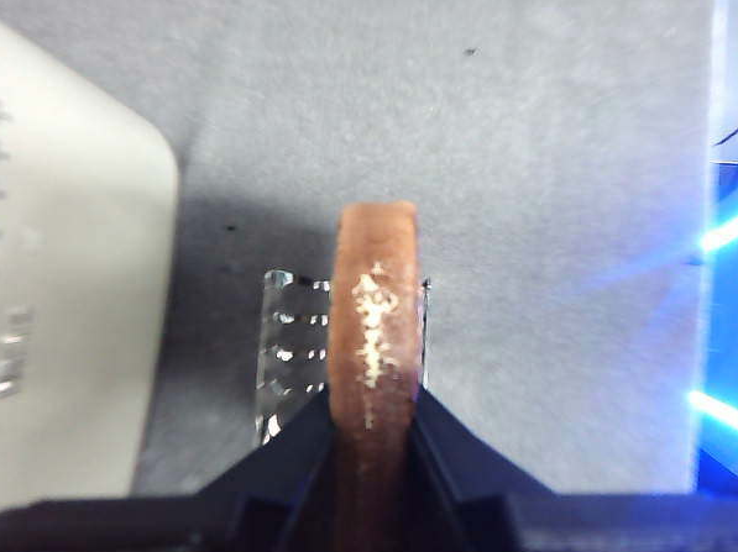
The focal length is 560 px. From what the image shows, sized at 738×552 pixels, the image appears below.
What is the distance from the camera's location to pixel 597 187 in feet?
0.97

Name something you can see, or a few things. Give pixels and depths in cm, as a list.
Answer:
- steel rack [284,347]: 31.8 cm

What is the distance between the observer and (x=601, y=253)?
29.5cm

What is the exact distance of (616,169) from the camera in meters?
0.30

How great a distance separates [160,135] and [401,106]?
0.439 ft

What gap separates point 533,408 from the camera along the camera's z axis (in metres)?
0.30

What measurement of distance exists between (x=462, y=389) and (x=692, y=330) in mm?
120

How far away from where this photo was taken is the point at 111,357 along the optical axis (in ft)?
0.86

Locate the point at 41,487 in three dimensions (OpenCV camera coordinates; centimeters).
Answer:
(-13.4, 8.6, 23.1)

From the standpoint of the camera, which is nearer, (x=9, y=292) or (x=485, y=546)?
(x=485, y=546)

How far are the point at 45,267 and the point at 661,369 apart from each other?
28.7 cm

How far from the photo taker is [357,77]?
0.32 meters

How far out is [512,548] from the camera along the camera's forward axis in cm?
6.6

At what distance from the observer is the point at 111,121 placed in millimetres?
255

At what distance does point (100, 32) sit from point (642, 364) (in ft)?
1.21

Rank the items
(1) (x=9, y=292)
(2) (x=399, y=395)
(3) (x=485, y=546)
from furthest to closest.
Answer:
(1) (x=9, y=292), (2) (x=399, y=395), (3) (x=485, y=546)

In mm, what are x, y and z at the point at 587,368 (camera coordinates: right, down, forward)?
(114, 48, 293)

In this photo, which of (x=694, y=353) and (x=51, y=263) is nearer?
(x=51, y=263)
